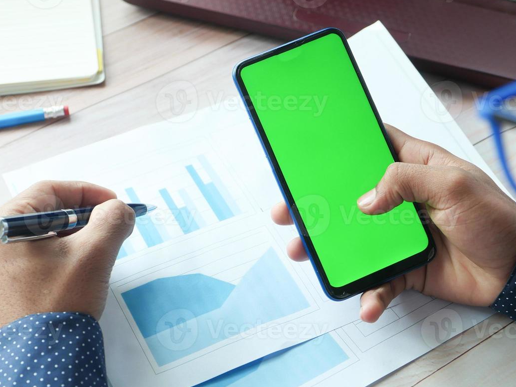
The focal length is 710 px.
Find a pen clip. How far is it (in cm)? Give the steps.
Pixel: (27, 238)
Edges: (0, 241), (58, 235)
Size in pixels = √((58 - 0)² + (241 - 235)²) = 58 px
Physical size ≈ 3.5 cm
Distance = focal length × physical size / size in pixels = 710 × 3.5 / 58 = 42.8 cm
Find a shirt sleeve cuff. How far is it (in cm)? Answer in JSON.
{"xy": [43, 381], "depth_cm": 42.2}
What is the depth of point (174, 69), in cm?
59.2
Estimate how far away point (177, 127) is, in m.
0.56
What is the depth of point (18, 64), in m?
0.57
